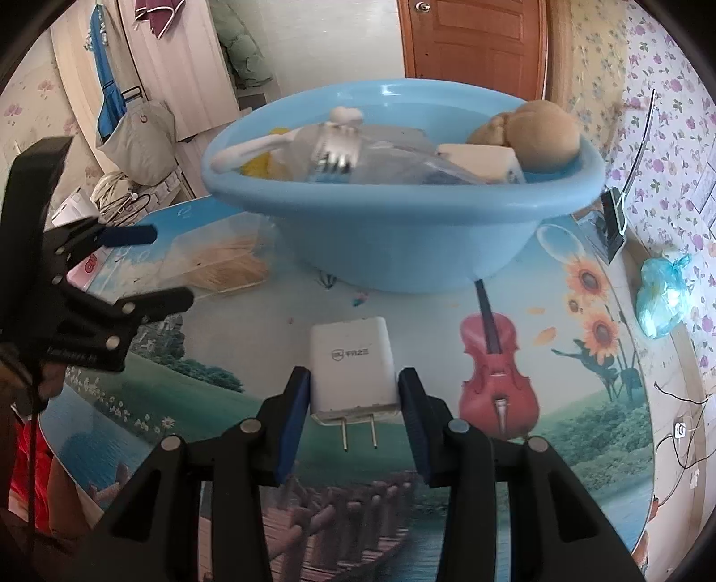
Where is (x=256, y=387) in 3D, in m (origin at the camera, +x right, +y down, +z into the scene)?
(-0.054, 0.046, 0.139)

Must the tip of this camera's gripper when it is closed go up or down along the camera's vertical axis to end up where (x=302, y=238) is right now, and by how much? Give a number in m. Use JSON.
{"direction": "up", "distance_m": 0.067}

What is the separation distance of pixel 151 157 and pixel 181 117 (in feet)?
0.551

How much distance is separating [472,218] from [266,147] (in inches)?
3.16

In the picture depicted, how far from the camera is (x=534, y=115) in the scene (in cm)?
9.5

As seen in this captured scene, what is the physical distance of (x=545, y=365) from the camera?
0.402ft

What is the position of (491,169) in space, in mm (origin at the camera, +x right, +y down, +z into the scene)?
(61, -60, 102)

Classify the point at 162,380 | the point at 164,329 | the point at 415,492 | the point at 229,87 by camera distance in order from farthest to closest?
the point at 229,87 > the point at 164,329 > the point at 162,380 > the point at 415,492

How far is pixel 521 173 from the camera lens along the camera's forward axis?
0.102 metres

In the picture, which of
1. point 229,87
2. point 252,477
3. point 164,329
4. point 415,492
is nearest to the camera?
point 252,477

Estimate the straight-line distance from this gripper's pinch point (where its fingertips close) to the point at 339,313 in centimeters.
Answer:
4.5

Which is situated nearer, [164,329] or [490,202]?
[490,202]

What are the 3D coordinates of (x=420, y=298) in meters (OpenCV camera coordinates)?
(0.039, -0.003, 0.160)

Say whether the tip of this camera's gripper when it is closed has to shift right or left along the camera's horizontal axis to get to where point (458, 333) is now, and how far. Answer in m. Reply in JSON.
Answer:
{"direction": "right", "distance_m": 0.055}

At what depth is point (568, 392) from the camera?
0.110m

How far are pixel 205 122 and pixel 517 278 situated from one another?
37.87 inches

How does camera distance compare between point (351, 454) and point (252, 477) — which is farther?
point (351, 454)

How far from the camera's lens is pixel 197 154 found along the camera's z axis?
77.7 centimetres

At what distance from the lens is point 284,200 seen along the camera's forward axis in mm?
75

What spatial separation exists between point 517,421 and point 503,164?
12.1 cm

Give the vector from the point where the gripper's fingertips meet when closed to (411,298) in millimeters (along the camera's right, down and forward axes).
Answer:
(32, -39, 31)

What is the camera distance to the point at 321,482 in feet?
0.348

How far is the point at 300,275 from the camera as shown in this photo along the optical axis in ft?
0.601

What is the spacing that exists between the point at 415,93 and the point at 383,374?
0.253m

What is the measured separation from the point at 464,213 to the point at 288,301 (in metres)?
0.129

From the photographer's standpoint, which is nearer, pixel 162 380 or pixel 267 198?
pixel 267 198

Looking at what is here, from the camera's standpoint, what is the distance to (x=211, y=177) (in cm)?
9.6
